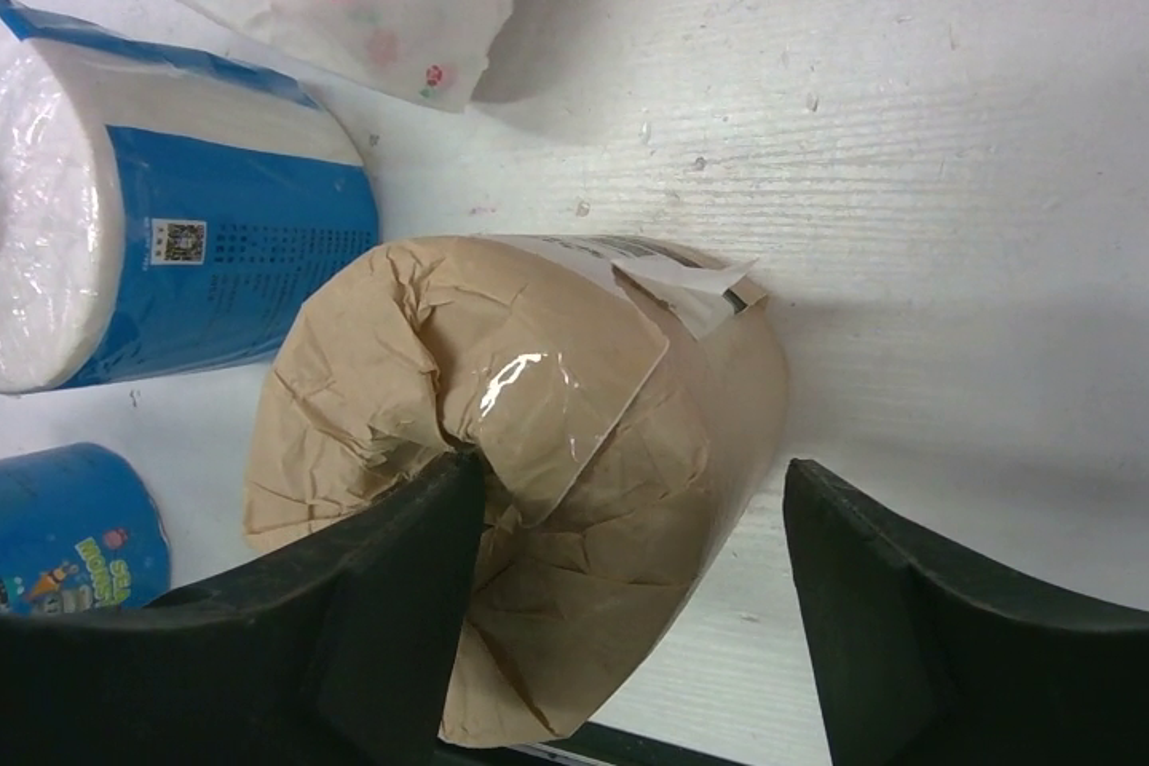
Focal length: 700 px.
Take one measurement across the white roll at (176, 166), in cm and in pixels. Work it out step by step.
Real size ≈ 10.1 cm
Endpoints: (176, 48), (176, 371)
Size in the image = 371 - 48 = 323 px
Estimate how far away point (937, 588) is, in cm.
7.6
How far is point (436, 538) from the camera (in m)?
0.113
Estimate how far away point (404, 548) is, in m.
0.098
